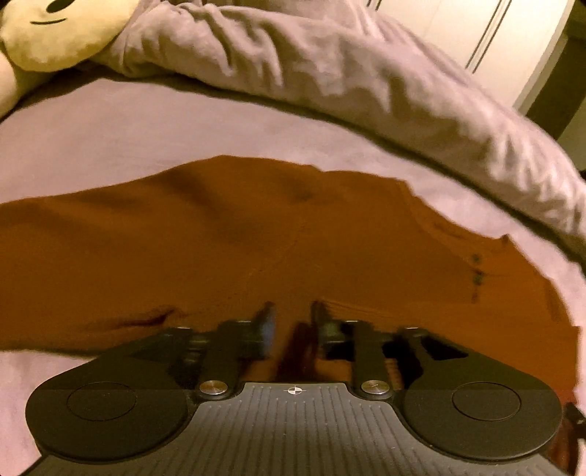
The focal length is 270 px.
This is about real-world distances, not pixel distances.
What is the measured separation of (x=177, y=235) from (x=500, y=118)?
0.463m

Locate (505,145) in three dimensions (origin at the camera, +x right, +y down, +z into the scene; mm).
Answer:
(323, -150, 308)

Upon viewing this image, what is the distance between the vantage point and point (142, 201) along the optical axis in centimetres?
18.4

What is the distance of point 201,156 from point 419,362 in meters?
0.253

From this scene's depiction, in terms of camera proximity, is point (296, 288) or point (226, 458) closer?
point (226, 458)

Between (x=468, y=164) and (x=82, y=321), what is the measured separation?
1.551 feet

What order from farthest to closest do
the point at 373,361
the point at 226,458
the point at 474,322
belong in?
the point at 474,322, the point at 373,361, the point at 226,458

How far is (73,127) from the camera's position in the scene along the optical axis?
0.228m

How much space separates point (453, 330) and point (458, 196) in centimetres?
23.1

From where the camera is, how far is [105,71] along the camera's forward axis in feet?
1.036

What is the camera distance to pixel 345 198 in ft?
0.819

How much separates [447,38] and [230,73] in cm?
183.8

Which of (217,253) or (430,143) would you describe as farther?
(430,143)

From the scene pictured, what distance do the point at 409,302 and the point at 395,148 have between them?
0.844 feet

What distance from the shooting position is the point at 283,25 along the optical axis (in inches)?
11.41

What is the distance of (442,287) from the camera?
0.709 feet

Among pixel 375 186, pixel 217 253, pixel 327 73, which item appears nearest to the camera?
pixel 217 253

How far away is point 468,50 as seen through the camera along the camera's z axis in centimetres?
122.2

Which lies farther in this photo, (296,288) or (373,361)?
(296,288)

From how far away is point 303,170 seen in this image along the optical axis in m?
0.244

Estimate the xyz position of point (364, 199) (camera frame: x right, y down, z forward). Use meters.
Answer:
(0.068, -0.043, 0.257)

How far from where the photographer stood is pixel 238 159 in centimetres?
22.1

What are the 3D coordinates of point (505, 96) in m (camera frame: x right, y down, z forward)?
(1.511, -1.056, 1.313)
